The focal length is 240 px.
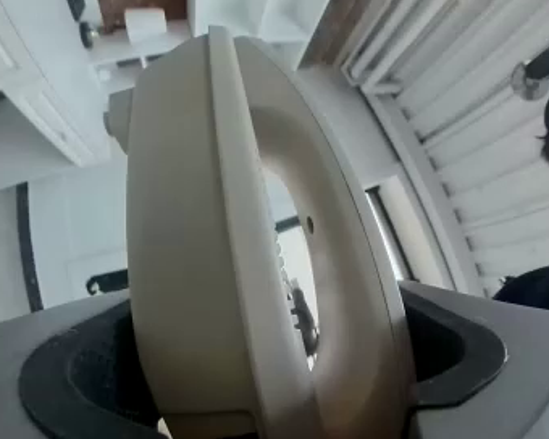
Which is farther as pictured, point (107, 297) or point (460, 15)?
point (460, 15)

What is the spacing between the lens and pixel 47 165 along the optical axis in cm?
95.9

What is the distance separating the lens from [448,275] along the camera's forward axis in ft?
6.096

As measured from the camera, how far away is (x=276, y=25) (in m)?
1.091

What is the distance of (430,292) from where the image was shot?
0.075 metres

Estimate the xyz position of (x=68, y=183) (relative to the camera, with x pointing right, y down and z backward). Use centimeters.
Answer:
(-128.6, -17.0, -125.8)

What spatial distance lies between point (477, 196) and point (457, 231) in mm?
366

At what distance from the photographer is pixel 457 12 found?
3.446 feet

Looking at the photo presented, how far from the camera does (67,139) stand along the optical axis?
0.772 metres

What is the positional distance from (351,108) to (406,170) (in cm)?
71.0

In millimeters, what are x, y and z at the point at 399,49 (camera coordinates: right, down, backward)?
(847, -1082, -1266)

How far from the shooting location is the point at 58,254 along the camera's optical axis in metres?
1.207

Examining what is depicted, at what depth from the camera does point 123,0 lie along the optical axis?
0.779 meters

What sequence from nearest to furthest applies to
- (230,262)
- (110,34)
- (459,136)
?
(230,262)
(110,34)
(459,136)

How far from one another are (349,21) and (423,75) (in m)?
0.728

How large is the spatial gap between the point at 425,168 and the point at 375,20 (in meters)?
1.254

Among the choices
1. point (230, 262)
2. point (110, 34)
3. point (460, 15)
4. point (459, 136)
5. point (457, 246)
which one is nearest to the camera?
point (230, 262)

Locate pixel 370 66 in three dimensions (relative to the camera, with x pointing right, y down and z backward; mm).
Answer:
(778, -1173, -1622)

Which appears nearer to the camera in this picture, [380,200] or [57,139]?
[57,139]

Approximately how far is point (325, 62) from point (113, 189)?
6.573 feet

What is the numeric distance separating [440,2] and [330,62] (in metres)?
1.154

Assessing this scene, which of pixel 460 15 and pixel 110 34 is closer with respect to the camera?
pixel 110 34

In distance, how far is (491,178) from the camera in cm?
144.3
